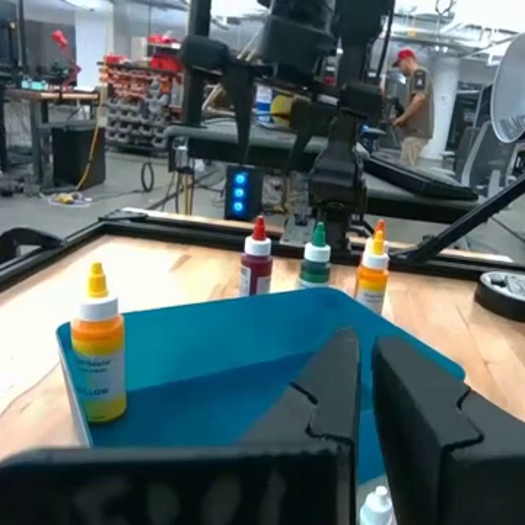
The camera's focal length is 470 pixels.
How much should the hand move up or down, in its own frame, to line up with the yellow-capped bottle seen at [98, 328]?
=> 104mm down
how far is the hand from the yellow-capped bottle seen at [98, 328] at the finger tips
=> Approx. 294mm
